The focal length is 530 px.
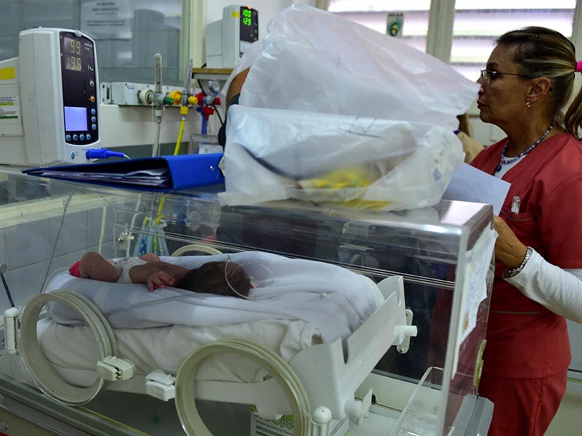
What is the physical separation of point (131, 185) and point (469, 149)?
179 centimetres

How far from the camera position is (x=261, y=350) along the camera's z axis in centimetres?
76

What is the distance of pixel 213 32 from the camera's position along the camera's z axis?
2573mm

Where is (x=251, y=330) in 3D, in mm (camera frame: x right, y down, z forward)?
(-64, 182, 844)

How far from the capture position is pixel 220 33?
2539mm

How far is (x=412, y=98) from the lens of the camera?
2.45ft

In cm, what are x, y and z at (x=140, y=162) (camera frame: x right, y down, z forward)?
(-24, -9, 82)

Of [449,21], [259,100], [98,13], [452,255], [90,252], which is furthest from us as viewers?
[449,21]

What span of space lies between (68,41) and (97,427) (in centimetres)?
99

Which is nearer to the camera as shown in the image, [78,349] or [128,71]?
[78,349]

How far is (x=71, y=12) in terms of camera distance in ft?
7.30

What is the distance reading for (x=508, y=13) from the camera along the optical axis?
334 centimetres

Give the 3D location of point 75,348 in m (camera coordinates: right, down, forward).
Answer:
(-0.41, 0.25, 0.97)

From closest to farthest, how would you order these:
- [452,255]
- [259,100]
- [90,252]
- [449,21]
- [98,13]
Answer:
[452,255] < [259,100] < [90,252] < [98,13] < [449,21]

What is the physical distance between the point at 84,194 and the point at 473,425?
3.04ft

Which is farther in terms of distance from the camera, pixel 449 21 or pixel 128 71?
pixel 449 21

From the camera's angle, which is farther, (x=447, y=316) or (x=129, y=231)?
(x=129, y=231)

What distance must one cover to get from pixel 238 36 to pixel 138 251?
5.21ft

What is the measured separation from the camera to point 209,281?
1.03 m

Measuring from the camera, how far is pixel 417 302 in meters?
1.00

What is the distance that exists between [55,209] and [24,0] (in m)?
1.24

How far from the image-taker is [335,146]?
0.72 meters

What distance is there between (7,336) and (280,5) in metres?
2.94
